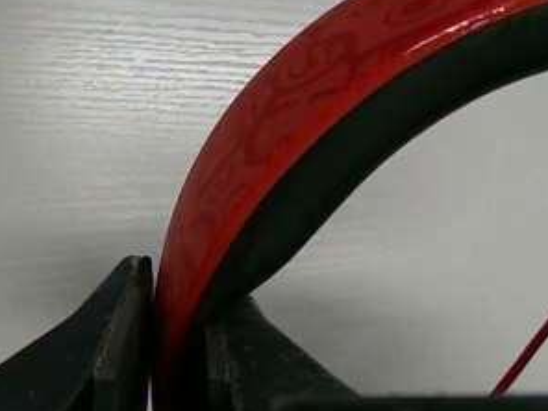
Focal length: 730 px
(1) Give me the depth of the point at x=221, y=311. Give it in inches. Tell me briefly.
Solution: Depth: 4.3in.
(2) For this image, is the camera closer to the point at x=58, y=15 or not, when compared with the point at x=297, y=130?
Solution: Nope.
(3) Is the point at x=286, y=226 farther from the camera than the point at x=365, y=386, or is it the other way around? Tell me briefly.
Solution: The point at x=365, y=386, it's more distant.
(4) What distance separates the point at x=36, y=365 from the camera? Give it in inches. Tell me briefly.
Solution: It's about 3.4in away.
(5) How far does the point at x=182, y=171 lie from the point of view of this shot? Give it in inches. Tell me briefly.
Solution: Maybe 10.6in.
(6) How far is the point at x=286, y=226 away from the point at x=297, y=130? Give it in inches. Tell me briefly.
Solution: About 0.6in.
